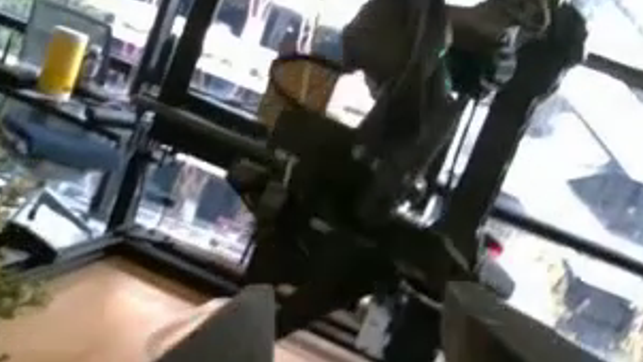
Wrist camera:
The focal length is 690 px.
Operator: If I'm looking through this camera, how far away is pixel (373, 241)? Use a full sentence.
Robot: The range from the camera to pixel (373, 241) is 42.5 centimeters.
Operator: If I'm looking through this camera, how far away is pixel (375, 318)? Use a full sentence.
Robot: The range from the camera to pixel (375, 318) is 81.5 centimeters.
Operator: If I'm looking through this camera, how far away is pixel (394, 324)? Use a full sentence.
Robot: The range from the camera to pixel (394, 324) is 78.0 centimeters.
